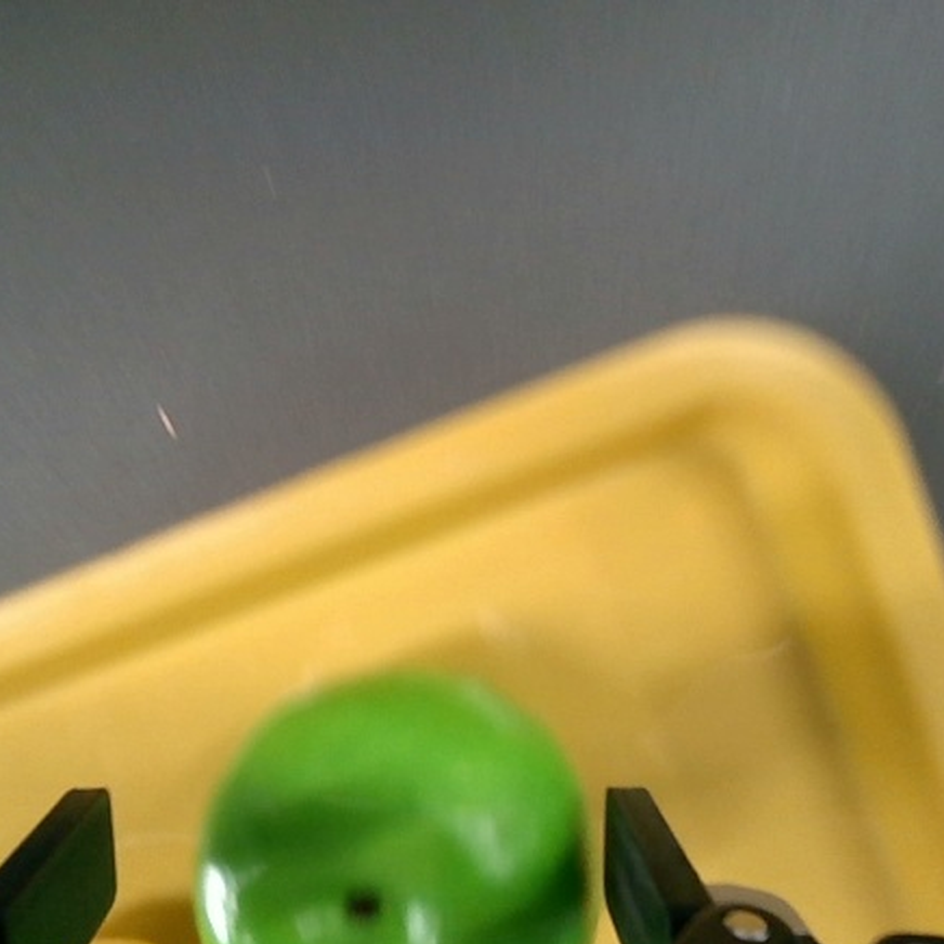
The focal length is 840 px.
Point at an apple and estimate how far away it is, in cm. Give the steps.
Position in the image: (397, 856)
Opposite edges: (200, 856), (587, 856)
Apparent span = 587 - 200 = 387 px
Physical span: about 7.2 cm
Distance = focal length * physical span / apparent span = 840 * 7.2 / 387 = 15.6 cm
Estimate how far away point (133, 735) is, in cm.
21.1
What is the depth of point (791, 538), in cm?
19.0
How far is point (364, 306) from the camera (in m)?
0.20
